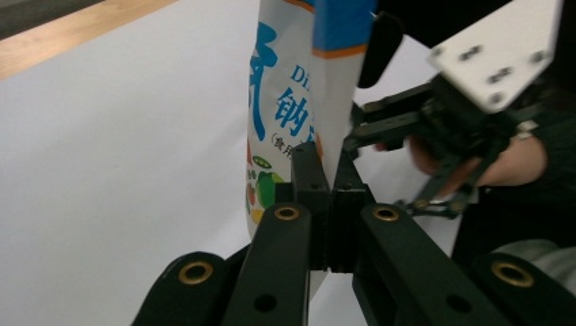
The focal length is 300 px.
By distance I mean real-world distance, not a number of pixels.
**Question:** What's the length of the vector from pixel (49, 189) to pixel (318, 212)? Round it.
**Answer:** 30 centimeters.

**Question:** Need depth of pixel (53, 50) from the camera. Round it.
**Answer:** 37 centimeters.

**Question:** From this vantage point, how far off is pixel (318, 212)? Round it.
**Answer:** 8 centimeters.

**Question:** Checking: how far is pixel (382, 249) from my camera right now? Round it.
**Answer:** 6 centimeters.

**Question:** camera to pixel (140, 37) distance pls
Round it.
**Answer:** 39 centimeters.

**Question:** Say the depth of pixel (25, 232). Round it.
**Answer:** 25 centimeters.

**Question:** between pixel (49, 189) and pixel (65, 88) which is further from camera
**Answer:** Pixel (65, 88).

